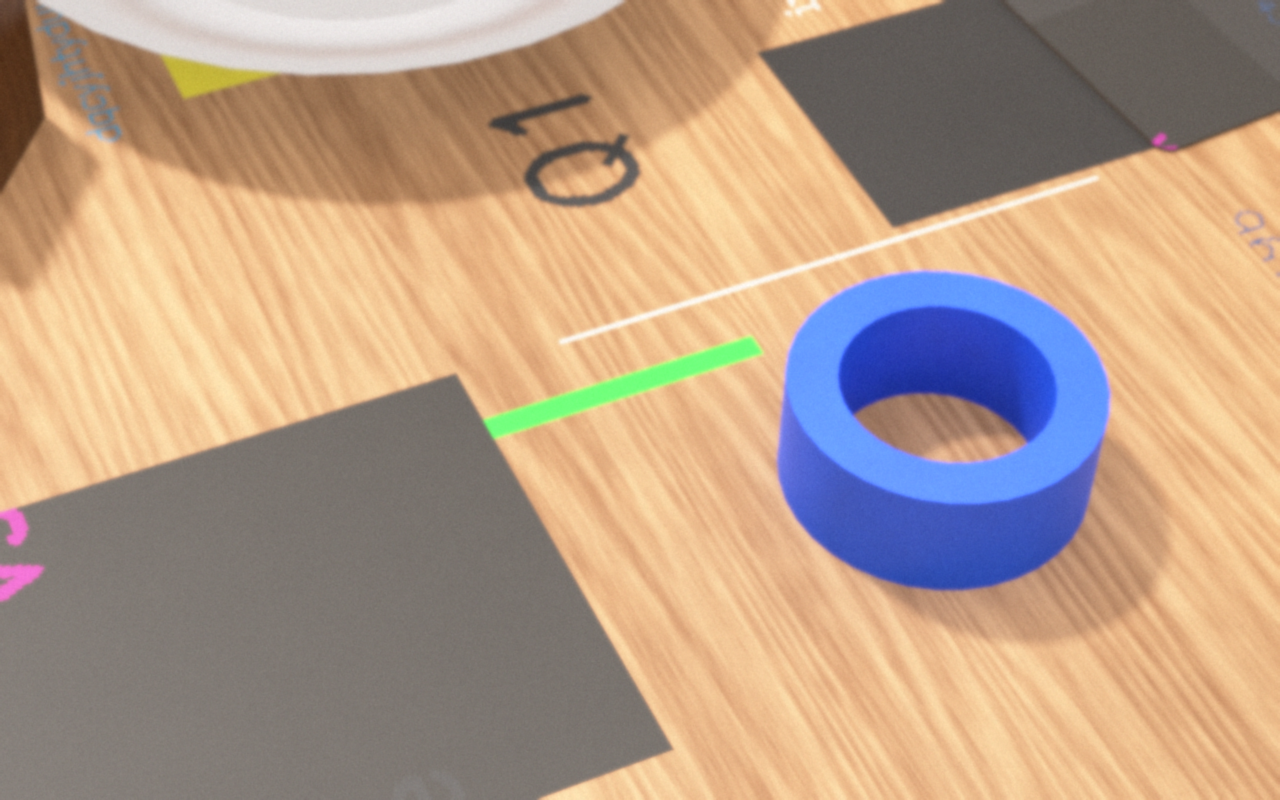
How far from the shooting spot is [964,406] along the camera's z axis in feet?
1.328

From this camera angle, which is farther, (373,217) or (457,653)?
(373,217)

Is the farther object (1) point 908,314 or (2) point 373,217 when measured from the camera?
(2) point 373,217

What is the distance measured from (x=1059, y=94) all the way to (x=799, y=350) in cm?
10.0

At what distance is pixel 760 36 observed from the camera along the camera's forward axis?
1.531 feet

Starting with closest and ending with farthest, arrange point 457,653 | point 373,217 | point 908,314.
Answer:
point 457,653, point 908,314, point 373,217

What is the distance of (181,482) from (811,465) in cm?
9.4

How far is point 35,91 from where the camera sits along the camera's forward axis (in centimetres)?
43.9

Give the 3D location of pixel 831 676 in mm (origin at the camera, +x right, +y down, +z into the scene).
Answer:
(27, 39, 367)

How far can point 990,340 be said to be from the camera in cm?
39.5

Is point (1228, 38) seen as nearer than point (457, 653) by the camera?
No

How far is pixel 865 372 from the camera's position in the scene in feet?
1.304

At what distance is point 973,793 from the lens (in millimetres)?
354

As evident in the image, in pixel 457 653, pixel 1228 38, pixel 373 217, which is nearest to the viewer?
pixel 457 653

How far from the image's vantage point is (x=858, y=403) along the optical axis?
1.318 ft

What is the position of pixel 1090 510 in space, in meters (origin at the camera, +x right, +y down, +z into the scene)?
(0.067, 0.016, 0.390)

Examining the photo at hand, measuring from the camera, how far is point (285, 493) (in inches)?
15.29

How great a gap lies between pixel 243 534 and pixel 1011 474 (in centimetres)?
11.2

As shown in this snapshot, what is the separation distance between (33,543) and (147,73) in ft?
0.353

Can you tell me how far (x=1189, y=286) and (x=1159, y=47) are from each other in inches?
2.40

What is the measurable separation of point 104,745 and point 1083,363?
0.151 metres

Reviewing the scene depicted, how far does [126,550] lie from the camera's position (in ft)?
1.246

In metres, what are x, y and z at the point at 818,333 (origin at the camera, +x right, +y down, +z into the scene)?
(0.026, -0.010, 0.388)
